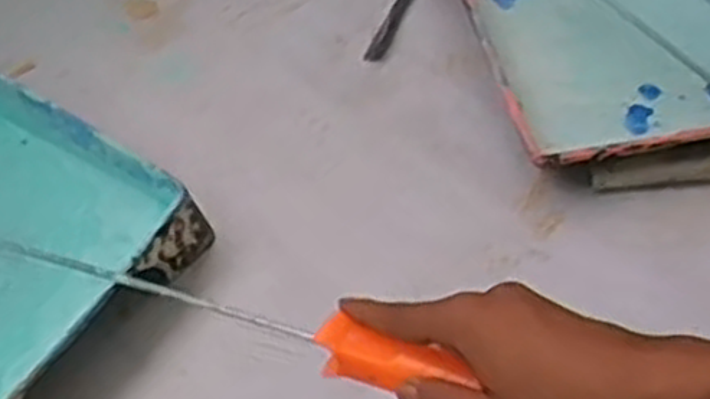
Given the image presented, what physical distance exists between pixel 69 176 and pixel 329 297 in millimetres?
215

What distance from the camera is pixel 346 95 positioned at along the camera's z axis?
0.821m

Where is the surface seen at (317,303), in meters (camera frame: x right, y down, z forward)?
(-0.028, 0.075, 0.734)

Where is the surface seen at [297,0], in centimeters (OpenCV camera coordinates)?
(-5.1, -17.7, 89.0)

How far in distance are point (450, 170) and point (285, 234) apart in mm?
132

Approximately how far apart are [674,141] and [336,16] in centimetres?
29.9

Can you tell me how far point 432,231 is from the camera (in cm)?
75.9

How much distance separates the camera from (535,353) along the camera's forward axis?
1.415ft

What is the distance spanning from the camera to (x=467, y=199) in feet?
2.497

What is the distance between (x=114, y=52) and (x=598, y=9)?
1.303ft

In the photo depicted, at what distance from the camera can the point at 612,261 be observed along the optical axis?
0.745 m

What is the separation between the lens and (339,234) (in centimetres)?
76.5

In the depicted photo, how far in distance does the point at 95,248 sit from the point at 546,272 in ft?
1.064

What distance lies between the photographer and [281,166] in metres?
0.794

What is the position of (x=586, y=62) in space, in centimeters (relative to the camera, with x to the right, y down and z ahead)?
(17.8, -10.7, 81.4)

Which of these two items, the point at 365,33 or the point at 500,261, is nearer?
the point at 500,261

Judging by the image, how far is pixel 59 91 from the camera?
2.713 ft

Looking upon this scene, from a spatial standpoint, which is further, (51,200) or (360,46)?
(360,46)

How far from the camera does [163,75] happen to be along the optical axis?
83.4 centimetres

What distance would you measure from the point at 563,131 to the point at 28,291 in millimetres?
423

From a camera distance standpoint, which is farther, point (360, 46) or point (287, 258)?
point (360, 46)
